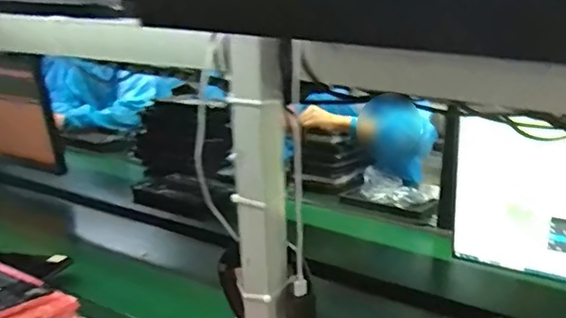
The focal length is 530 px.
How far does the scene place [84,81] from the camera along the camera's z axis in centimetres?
235.7

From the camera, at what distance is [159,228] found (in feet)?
4.633

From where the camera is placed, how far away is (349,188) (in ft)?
4.858

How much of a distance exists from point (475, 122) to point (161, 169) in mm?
1146

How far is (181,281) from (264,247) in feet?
1.612

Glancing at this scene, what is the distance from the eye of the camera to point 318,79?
572 millimetres

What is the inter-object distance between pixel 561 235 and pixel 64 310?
0.718 m

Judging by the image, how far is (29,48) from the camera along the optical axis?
0.842 meters

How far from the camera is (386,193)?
1.397 metres

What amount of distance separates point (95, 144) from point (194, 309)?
1087 millimetres

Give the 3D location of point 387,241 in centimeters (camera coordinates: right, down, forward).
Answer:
(25.5, 19.8, 122.7)

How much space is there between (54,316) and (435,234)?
32.07 inches

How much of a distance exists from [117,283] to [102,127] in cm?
113.5

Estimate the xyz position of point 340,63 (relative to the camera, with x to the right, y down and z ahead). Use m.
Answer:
(0.063, -0.094, 0.544)

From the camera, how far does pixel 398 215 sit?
4.287 feet

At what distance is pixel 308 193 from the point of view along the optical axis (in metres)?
1.453

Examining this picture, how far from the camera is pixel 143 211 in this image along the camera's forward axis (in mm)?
1452

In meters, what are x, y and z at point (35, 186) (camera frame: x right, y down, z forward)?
(-0.671, 0.092, 1.659)
